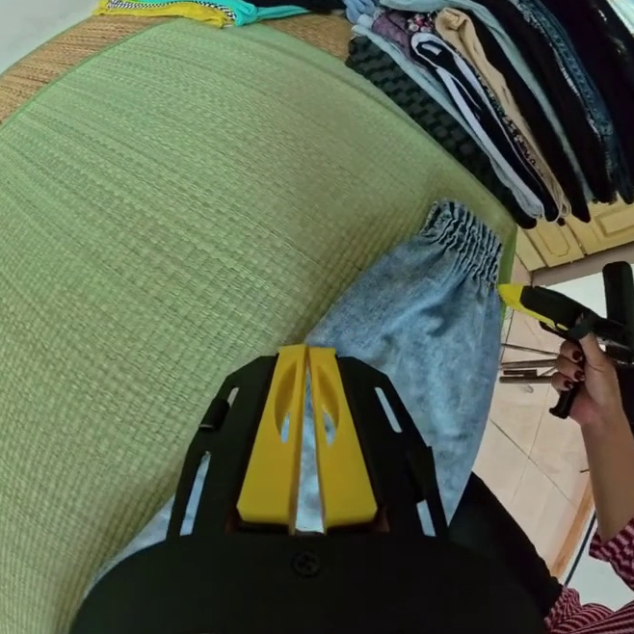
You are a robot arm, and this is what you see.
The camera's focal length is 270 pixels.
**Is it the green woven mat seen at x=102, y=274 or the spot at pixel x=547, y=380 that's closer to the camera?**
The green woven mat seen at x=102, y=274, I think.

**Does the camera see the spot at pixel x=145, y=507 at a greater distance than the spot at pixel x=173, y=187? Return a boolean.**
False

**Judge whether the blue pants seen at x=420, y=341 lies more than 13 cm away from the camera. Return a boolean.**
True

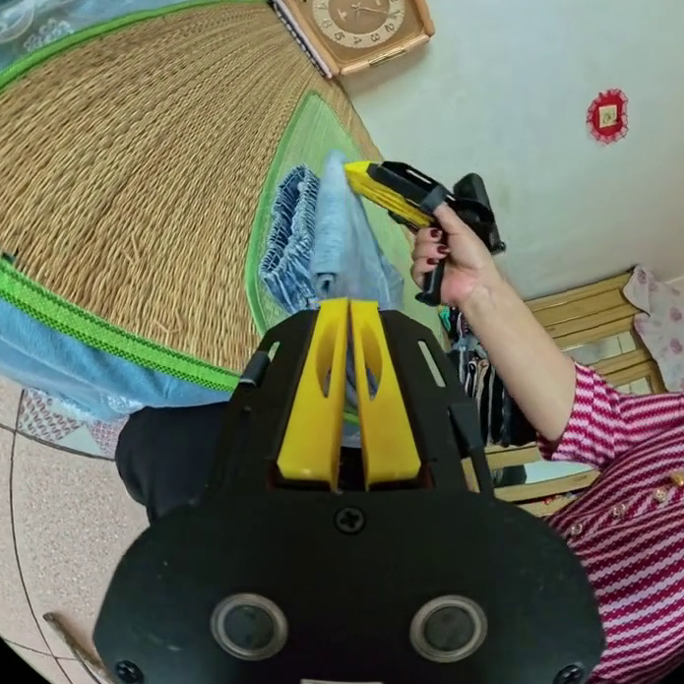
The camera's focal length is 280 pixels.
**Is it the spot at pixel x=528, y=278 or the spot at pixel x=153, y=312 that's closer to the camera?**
The spot at pixel x=153, y=312, I think.

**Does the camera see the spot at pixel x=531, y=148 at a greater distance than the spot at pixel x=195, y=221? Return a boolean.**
True

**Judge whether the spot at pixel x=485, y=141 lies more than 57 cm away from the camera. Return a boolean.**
True

